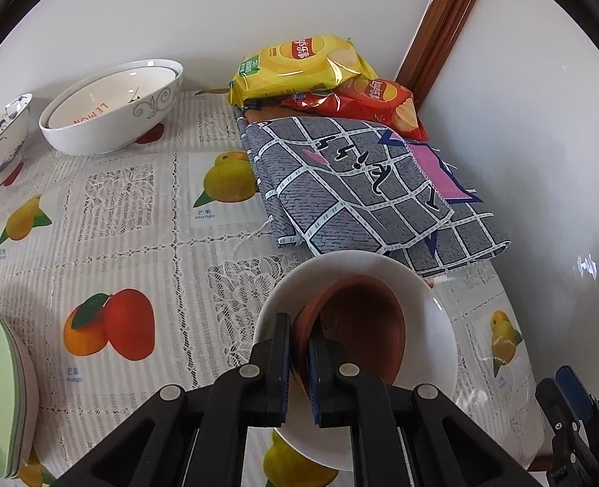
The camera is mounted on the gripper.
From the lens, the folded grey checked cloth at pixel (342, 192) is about 19.0 cm away.
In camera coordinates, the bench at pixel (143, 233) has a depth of 18.3 cm.
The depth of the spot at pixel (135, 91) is 26.5 cm.
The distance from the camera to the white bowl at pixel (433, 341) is 13.6 cm.
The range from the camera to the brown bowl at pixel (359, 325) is 13.4 cm.
